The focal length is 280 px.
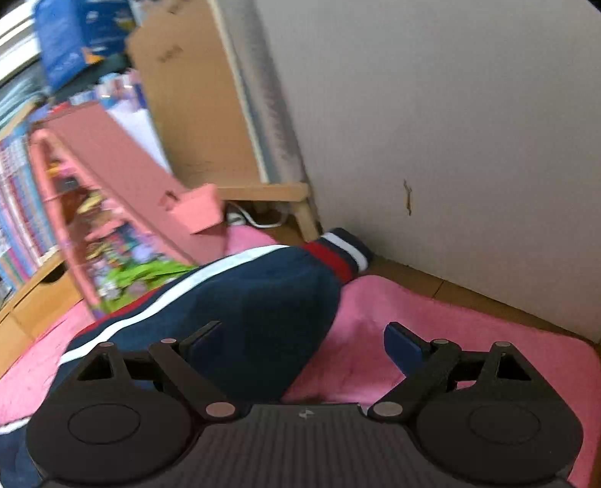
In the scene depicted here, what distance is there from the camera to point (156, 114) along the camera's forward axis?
33.0 cm

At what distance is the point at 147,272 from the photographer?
24.5 cm

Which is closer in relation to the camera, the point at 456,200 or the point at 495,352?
the point at 495,352

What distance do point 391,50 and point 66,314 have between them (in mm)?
498

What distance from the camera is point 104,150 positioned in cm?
19.8

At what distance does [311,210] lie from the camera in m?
0.296

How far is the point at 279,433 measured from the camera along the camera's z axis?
0.047 meters

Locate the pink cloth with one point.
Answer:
(452,320)

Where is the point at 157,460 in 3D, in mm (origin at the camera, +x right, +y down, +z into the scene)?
(-26, 38, 36)

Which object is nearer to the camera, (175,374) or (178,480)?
(178,480)

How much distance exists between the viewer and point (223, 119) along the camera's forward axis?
27.5 cm

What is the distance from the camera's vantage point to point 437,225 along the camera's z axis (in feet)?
0.661

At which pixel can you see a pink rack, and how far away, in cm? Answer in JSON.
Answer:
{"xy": [121, 186], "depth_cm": 20.9}

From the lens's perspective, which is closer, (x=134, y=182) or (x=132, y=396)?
(x=132, y=396)

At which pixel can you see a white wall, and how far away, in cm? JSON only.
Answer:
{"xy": [452, 129], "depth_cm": 15.4}

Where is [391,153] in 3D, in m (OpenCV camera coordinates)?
(0.068, -0.069, 0.203)

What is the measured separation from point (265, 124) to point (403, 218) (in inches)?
6.28

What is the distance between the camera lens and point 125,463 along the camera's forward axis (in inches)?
1.26

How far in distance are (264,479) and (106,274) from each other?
0.298m
